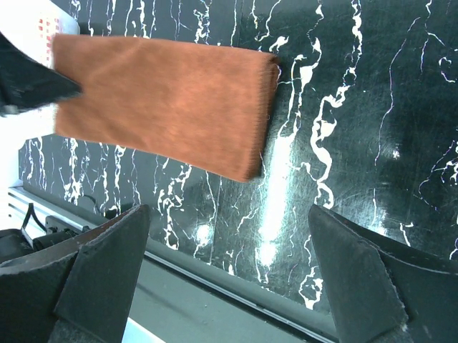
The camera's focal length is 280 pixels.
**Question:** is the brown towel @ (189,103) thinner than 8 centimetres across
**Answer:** no

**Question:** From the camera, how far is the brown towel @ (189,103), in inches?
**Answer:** 13.3 inches

